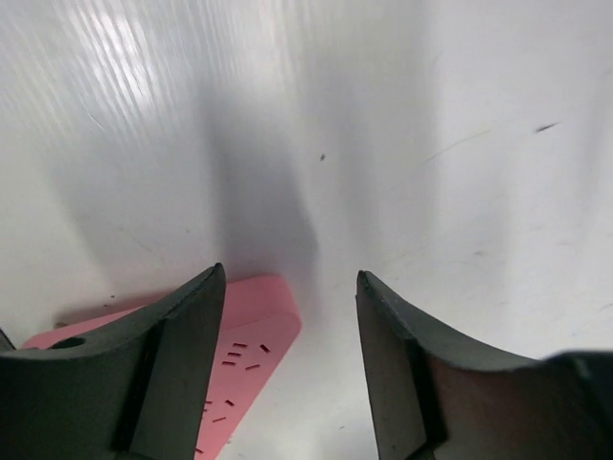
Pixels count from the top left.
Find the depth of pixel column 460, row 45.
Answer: Roughly 7.0 in from the viewpoint.
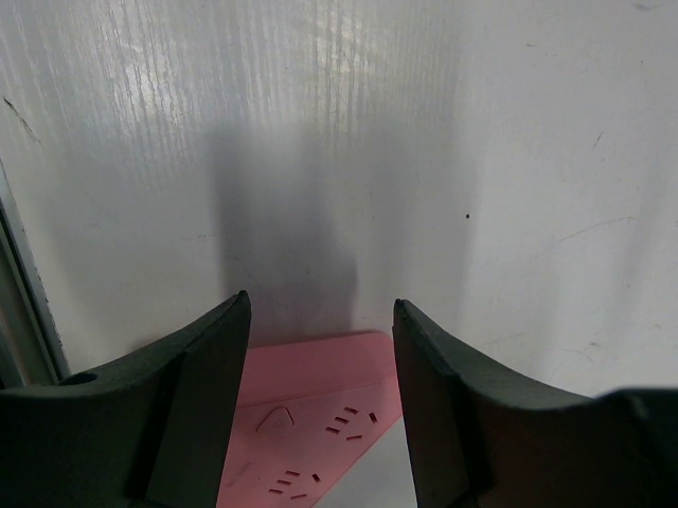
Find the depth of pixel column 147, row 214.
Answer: Roughly 6.5 in from the viewpoint.
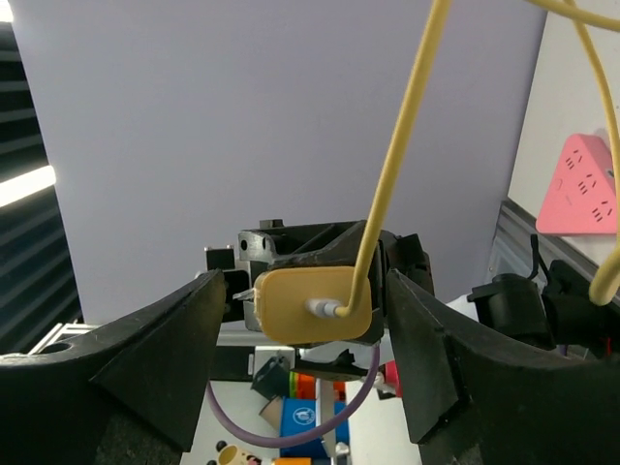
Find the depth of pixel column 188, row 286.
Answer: Roughly 4.9 in from the viewpoint.
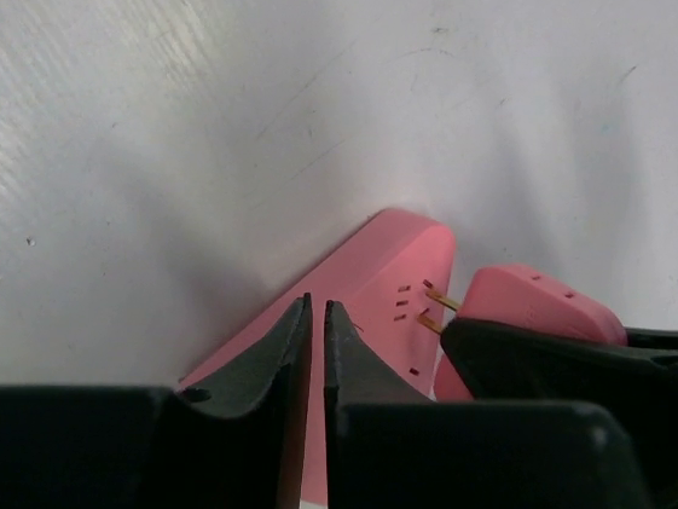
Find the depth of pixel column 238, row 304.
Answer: Roughly 8.0 in from the viewpoint.
